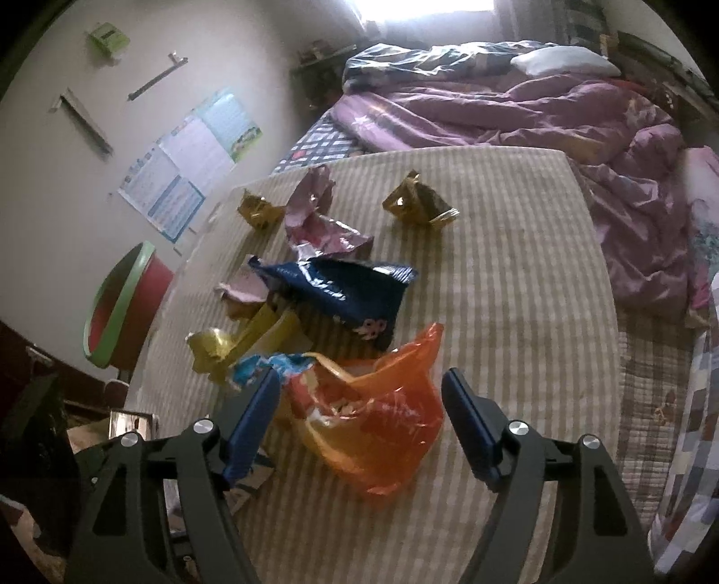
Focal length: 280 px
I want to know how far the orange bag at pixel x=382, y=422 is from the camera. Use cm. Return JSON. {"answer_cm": 13.9}
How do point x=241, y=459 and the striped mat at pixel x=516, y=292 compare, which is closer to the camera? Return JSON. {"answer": "point x=241, y=459"}
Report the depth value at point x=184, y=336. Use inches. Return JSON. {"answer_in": 11.1}
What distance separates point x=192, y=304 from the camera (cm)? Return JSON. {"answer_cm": 30.4}
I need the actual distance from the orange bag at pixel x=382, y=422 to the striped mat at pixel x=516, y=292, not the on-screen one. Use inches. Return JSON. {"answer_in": 5.1}
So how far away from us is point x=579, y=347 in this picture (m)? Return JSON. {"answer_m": 0.141}
